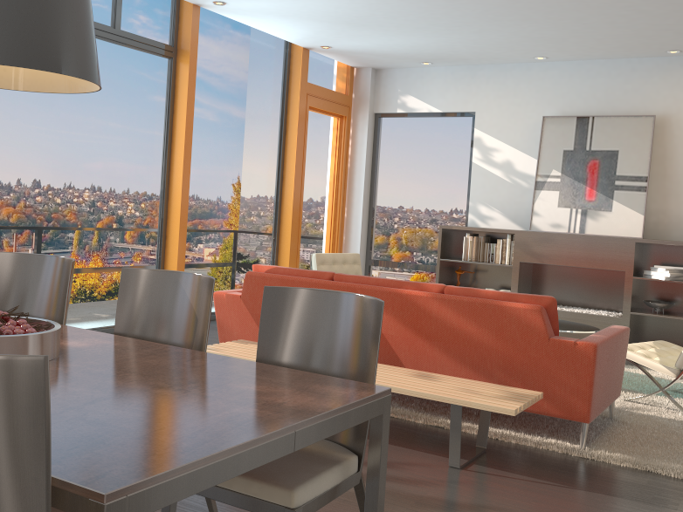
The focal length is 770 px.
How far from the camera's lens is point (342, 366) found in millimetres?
2670

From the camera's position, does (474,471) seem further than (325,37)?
No

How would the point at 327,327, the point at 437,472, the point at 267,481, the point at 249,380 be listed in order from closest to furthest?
1. the point at 267,481
2. the point at 249,380
3. the point at 327,327
4. the point at 437,472

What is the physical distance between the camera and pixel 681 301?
8248mm

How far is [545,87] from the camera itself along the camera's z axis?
906 cm

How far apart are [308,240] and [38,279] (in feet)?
20.7

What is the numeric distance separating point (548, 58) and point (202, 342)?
23.3 feet

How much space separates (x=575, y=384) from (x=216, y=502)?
6.77ft

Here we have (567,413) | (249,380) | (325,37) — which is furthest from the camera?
(325,37)

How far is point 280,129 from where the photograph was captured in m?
9.08

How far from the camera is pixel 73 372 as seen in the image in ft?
7.65

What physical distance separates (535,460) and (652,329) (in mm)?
4839

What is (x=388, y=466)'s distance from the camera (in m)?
3.89

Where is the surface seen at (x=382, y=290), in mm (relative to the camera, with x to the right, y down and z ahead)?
(246, 206, 4723)

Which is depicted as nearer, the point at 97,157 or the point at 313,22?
the point at 97,157

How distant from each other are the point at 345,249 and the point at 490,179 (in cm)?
213

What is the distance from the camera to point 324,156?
9.84m

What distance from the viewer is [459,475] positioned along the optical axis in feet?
12.5

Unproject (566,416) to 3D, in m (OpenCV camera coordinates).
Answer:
(1.23, 0.88, 4.31)

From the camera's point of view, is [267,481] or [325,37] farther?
[325,37]

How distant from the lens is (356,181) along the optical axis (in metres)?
10.2

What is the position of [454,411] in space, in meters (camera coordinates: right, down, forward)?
(0.56, 0.77, 3.89)

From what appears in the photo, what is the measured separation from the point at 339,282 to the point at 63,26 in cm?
286
